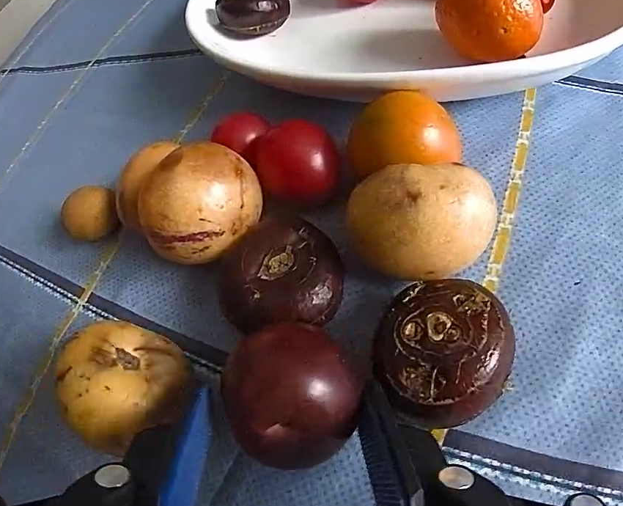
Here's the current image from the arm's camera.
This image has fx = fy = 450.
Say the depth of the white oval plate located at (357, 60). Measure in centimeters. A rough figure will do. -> About 20 centimeters
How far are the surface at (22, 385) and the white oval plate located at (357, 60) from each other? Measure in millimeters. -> About 216 millimeters
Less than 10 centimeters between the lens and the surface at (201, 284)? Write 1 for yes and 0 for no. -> 0
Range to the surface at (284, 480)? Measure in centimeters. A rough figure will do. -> About 12 centimeters
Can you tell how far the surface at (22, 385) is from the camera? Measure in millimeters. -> About 169 millimeters
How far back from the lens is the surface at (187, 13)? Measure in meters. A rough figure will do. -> About 0.21 meters
